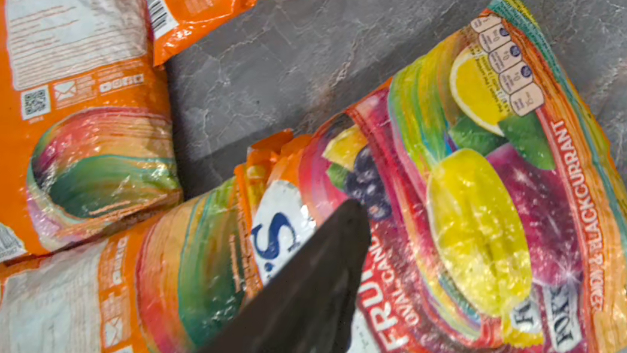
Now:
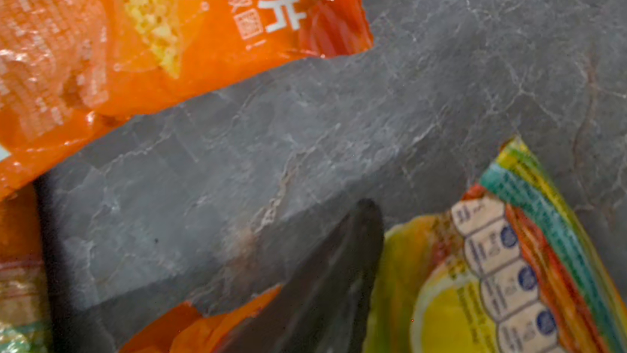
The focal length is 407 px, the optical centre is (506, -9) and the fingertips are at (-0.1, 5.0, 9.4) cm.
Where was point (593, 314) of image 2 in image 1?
[552, 73]
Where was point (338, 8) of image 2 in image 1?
out of view
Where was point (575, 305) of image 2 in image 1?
[542, 66]
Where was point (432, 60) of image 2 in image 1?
out of view
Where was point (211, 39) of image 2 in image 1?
out of view
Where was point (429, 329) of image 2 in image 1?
[459, 79]
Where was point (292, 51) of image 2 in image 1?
out of view
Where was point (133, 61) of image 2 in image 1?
out of view
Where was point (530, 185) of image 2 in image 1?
[515, 10]
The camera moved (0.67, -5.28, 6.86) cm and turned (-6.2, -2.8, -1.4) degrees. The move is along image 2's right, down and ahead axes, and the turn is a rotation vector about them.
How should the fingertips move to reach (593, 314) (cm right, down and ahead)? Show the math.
Same point in image 1: (552, 73)
Lens distortion: small
Without the rotation = (552, 73) rotated by (6.2, 2.8, 1.4) degrees = (570, 30)
Disparity in y = 30 - 314 = -284 px
Pixels from centre = 30 - (-9) = 39 px
Depth = (focal length · move down - pixels from centre · move ahead) / disparity = (407 · (-5.28) - 39 · 6.86) / (-284) = (-2148.96 - 267.54) / (-284) = -2416.5 / (-284) = 8.5 cm
Right of the camera ≈ 1.8 cm
Down from the camera ≈ 6.3 cm
Offset = (right, down, depth) - fingertips = (1.8, 6.3, 8.5) - (-0.1, 5.0, 9.4) = (1.9, 1.3, -0.9) cm
Would the fingertips close on that exact spot? yes
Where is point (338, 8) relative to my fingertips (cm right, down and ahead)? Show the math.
Same point in image 1: out of view, so can't triangulate
Estimated depth ≈ 10.2 cm
Right of the camera = (x - centre x) · depth / focal length = (338 - 506) · 10.2 / 407 = -4.2 cm
Down from the camera = (y - centre y) · depth / focal length = (8 - (-9)) · 10.2 / 407 = 0.4 cm
Offset = (right, down, depth) - fingertips = (-4.2, 0.4, 10.2) - (-0.1, 5.0, 9.4) = (-4.1, -4.6, 0.8) cm
Would the fingertips close on that exact spot? no
